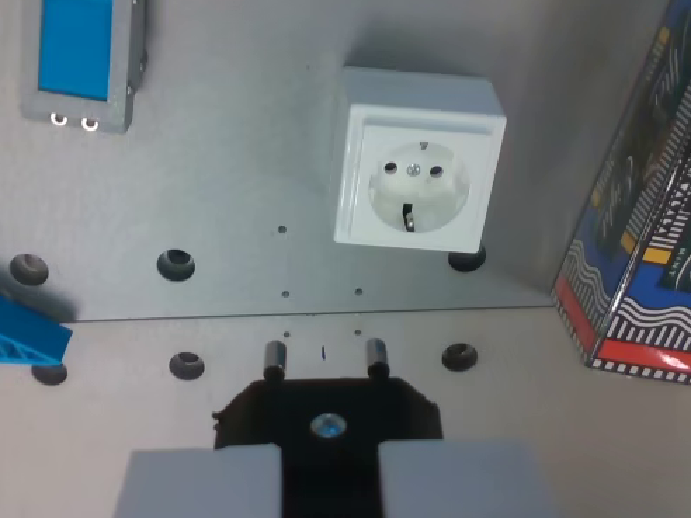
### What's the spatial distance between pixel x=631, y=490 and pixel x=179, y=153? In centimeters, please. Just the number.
32.3

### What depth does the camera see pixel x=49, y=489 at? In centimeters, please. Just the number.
47.3

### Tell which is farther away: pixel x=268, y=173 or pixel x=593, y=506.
pixel x=593, y=506

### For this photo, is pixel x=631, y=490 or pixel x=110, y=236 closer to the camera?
pixel x=110, y=236

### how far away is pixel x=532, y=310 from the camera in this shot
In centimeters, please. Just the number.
43.0

